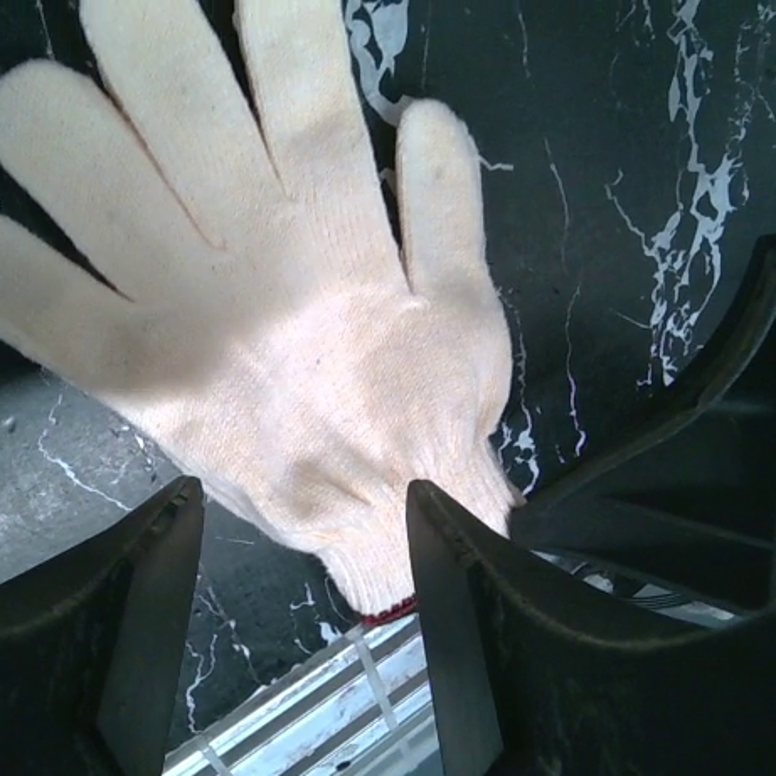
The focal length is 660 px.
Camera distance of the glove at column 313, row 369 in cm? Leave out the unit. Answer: 20.3
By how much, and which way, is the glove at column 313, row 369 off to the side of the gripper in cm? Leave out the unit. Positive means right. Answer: 0.2
